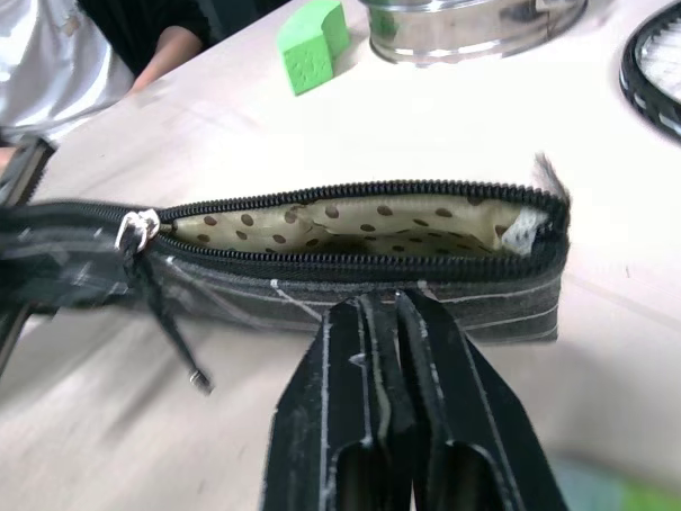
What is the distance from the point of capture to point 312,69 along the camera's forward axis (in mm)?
418

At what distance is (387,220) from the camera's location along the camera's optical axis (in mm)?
99

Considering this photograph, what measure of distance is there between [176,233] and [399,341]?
7.1cm

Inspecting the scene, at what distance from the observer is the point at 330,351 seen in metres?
0.071

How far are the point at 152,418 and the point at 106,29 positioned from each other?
0.849 metres

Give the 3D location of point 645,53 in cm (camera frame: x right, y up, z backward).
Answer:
(20.9, 13.9, -30.5)

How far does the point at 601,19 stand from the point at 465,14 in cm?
12.1

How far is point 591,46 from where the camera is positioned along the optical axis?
354mm

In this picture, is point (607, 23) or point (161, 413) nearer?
point (161, 413)

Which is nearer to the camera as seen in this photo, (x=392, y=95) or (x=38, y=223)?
(x=38, y=223)

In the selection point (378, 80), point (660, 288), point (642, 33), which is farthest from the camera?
point (378, 80)

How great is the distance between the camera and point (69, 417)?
0.240 metres

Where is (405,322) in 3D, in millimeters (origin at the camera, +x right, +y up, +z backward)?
(11, -12, -78)

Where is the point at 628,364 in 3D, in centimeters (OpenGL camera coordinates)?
(11.9, -4.5, -18.2)

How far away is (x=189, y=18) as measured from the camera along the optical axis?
36.41 inches

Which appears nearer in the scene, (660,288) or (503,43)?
(660,288)

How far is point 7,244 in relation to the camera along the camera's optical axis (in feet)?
0.553

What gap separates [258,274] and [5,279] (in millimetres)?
133

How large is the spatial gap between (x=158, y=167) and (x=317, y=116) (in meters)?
0.159

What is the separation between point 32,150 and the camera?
19.8cm

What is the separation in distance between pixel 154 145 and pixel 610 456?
17.63 inches

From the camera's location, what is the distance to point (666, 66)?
0.290m

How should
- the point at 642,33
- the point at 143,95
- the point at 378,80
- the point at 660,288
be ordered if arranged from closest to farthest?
the point at 660,288, the point at 642,33, the point at 378,80, the point at 143,95
